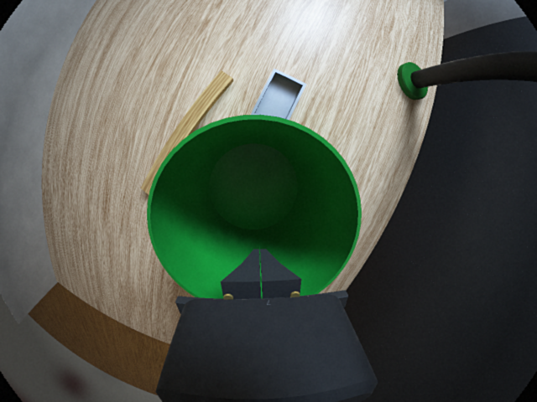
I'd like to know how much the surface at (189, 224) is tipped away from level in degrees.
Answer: 84
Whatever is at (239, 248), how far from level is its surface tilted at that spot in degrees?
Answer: 80
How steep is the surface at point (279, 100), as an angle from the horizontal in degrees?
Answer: 0
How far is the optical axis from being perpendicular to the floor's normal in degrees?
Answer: 72
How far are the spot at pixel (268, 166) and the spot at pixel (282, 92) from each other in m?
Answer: 0.135
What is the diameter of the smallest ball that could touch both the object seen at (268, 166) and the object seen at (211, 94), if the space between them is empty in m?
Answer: 0.061
